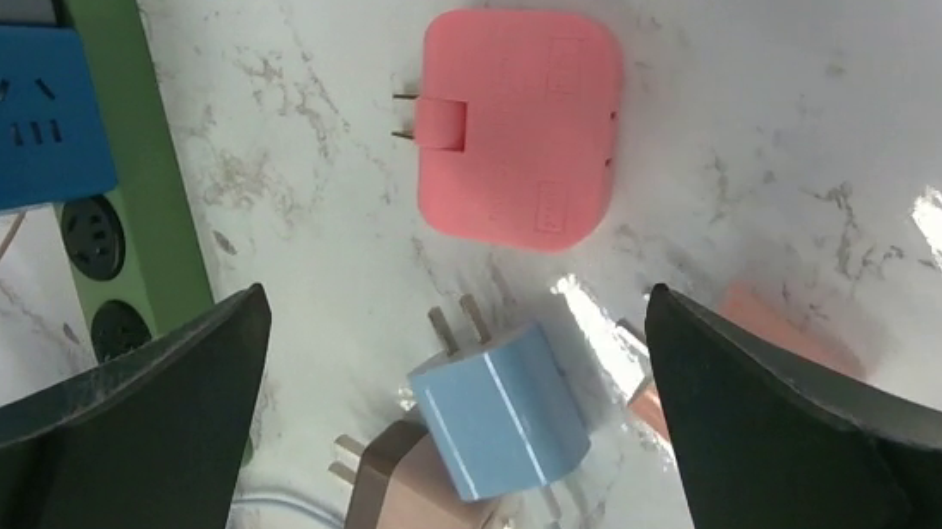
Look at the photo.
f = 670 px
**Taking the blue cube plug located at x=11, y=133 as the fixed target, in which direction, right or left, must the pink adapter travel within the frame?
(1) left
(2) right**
1

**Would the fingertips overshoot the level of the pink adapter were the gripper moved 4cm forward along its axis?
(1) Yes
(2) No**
2

